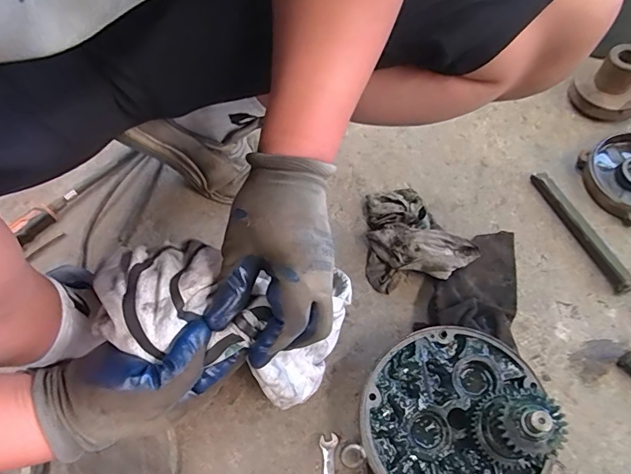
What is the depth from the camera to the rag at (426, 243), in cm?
62.2
